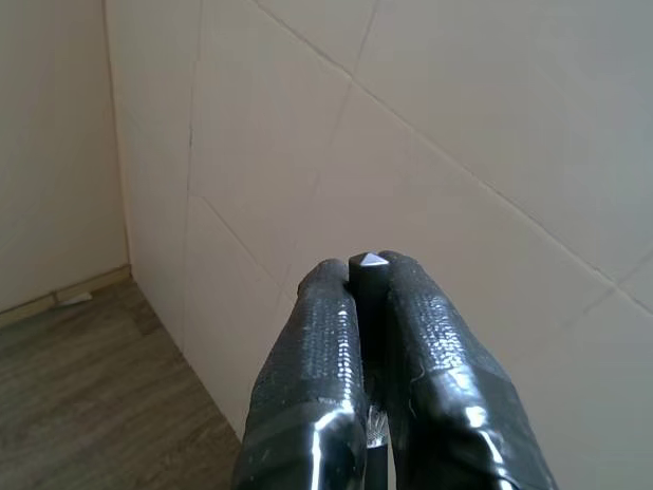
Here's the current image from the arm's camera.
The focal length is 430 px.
Input: Is pixel (647, 270) less than 0.3 metres out from the lens?
Output: yes
Input: Find the distance between the thin dark rod seen at (368, 270) and the camera. Report lengths in meters.
Output: Looking through the camera, the thin dark rod seen at (368, 270) is about 0.08 metres away.
Input: 0.38 metres — is pixel (636, 107) closer than that to the camera?
Output: yes
